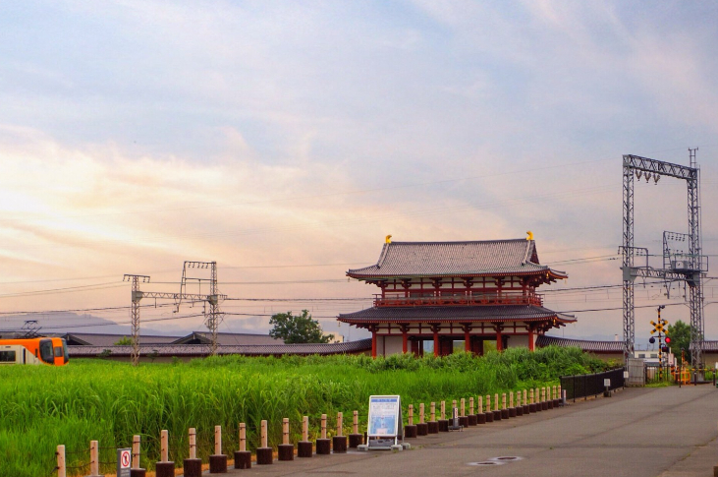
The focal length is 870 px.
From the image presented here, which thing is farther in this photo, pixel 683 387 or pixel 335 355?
pixel 335 355

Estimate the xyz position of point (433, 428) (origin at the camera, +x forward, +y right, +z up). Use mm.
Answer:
(23143, 1988, -5047)

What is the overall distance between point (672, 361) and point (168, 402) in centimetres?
4101

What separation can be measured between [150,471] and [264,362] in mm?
32646

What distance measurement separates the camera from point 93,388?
688 inches

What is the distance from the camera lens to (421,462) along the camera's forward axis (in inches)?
644

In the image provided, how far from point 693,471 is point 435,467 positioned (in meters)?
4.34

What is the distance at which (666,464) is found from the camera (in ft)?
49.9

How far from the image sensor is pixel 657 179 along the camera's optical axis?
55.4m

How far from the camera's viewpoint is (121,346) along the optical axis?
69.2 meters

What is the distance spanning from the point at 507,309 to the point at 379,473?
4219 centimetres

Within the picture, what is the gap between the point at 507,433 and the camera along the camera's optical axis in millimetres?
23058

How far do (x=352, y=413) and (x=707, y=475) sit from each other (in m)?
10.7

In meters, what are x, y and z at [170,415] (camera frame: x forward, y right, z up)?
(16.74, -3.62, -3.39)

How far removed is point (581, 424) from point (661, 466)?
10.1m

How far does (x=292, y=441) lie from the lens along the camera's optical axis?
791 inches

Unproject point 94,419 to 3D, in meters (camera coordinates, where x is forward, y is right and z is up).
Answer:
(15.82, -4.78, -3.27)

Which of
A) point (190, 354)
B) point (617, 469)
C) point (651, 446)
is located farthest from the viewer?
point (190, 354)

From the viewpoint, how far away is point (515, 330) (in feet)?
186

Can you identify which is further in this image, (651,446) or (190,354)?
(190,354)

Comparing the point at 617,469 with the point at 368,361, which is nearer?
the point at 617,469

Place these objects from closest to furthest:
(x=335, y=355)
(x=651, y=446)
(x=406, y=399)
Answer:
(x=651, y=446) < (x=406, y=399) < (x=335, y=355)

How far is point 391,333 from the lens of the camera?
58499 millimetres
